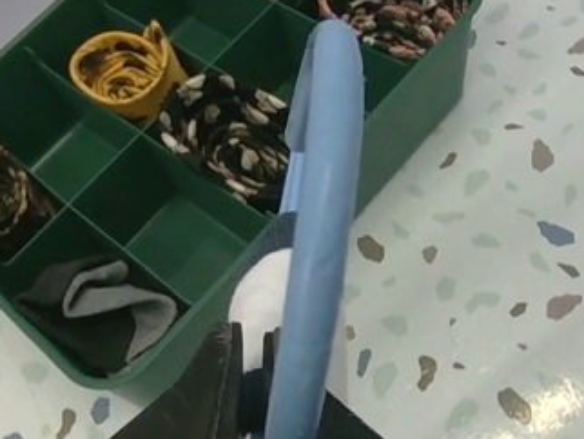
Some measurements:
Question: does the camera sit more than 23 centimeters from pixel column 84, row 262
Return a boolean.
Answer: True

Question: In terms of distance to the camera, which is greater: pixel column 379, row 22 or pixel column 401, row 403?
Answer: Pixel column 379, row 22.

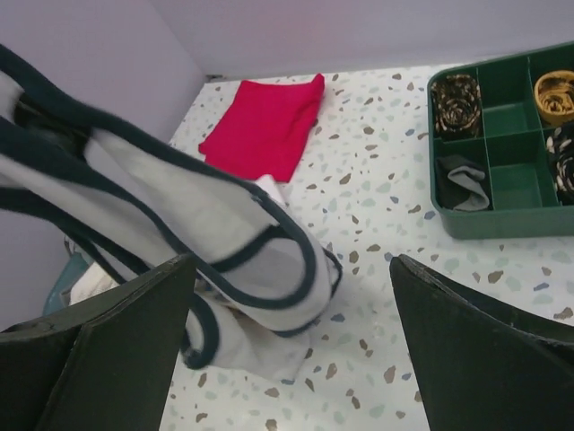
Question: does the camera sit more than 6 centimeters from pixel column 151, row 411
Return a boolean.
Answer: True

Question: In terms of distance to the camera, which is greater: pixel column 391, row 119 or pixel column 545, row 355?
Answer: Pixel column 391, row 119.

